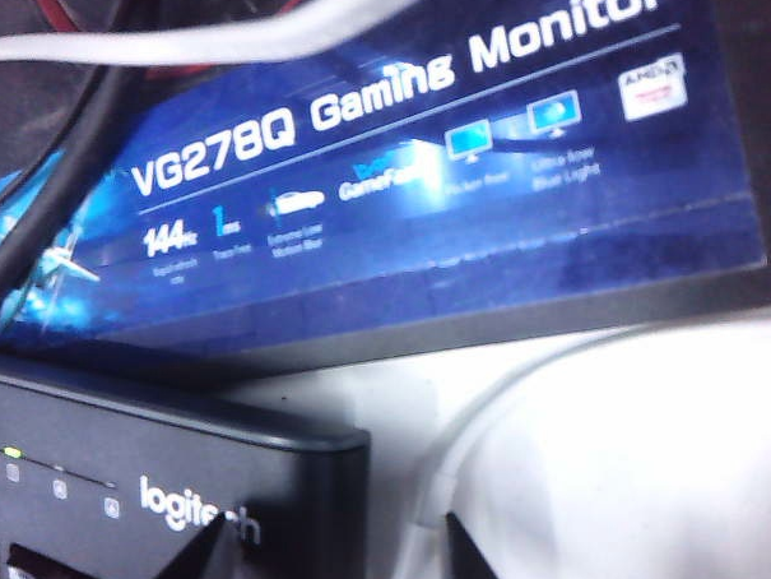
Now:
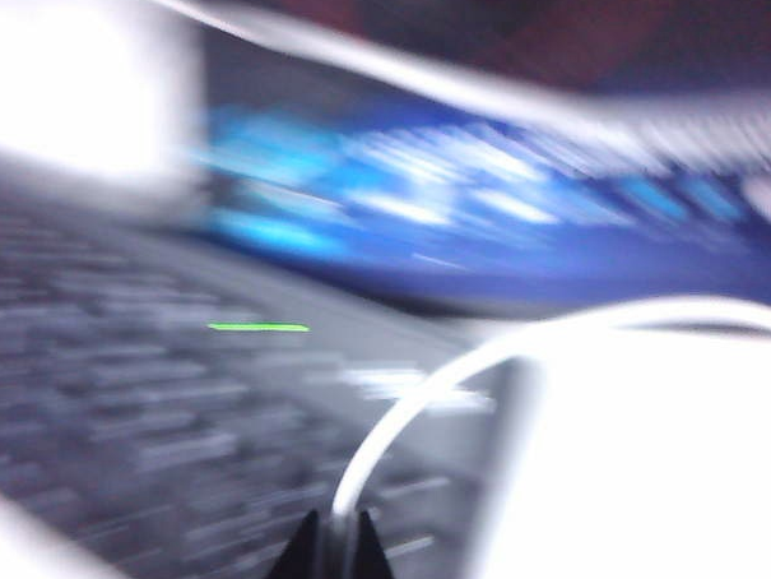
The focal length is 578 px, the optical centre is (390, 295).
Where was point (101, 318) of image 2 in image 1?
out of view
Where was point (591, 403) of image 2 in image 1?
[470, 469]
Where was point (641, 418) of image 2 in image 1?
[543, 481]
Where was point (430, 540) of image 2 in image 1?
out of view
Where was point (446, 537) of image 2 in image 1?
out of view
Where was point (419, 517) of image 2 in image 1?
out of view
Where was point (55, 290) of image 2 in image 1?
out of view
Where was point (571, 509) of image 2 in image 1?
out of view
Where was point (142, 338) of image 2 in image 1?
out of view
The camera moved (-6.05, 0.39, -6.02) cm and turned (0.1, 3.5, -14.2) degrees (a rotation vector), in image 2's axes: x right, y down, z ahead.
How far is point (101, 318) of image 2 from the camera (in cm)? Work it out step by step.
In image 1: out of view, so can't triangulate
Depth ≈ 21.1 cm
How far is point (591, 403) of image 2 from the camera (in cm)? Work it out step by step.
In image 1: (470, 469)
Lens distortion: small
Corrected for the turn = (470, 469) rotated by (-0.1, -3.5, 14.2) degrees = (390, 479)
Shift in x = 390 - 591 = -201 px
Pixels from centre = 390 - 390 = 0 px
Depth = (focal length * move right - pixels from centre * move ahead) / shift = (578 * (-6.05) - 0 * (-6.02)) / (-201) = (-3496.9 - 0) / (-201) = -3496.9 / (-201) = 17.4 cm
